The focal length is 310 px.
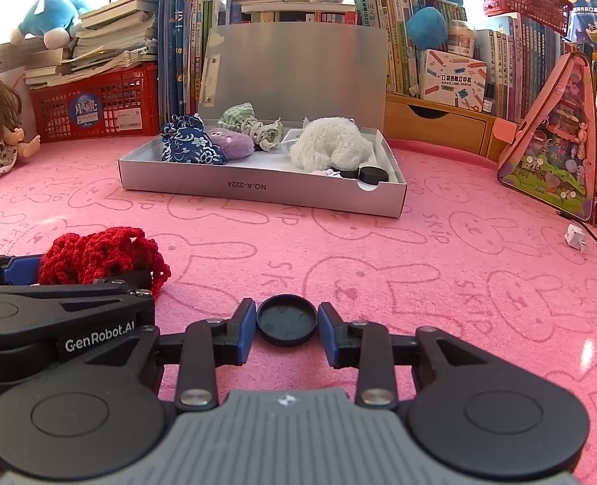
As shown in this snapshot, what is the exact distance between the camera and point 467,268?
22.4 centimetres

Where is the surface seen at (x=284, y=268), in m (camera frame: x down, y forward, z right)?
(0.018, 0.213, -0.009)

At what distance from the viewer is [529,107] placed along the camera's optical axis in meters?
0.451

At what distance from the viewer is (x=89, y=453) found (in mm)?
34

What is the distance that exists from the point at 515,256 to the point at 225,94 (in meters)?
0.483

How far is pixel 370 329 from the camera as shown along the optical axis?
0.095 meters

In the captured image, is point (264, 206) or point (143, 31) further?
point (143, 31)

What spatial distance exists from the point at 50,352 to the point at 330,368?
0.410ft

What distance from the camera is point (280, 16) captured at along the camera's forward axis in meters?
0.444

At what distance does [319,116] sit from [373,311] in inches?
14.92

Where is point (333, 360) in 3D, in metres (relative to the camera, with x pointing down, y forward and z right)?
(0.040, 0.099, 0.012)

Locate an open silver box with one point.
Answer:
(258, 187)

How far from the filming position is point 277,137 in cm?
41.9

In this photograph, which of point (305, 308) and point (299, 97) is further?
point (299, 97)

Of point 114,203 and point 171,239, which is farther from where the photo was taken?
point 114,203

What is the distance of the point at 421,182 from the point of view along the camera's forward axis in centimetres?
37.3

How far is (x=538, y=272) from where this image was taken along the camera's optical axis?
22.2cm

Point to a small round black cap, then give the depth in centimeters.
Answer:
[287,320], 15.1 centimeters

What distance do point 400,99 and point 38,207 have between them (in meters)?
0.560

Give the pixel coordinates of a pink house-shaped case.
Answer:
[554,152]
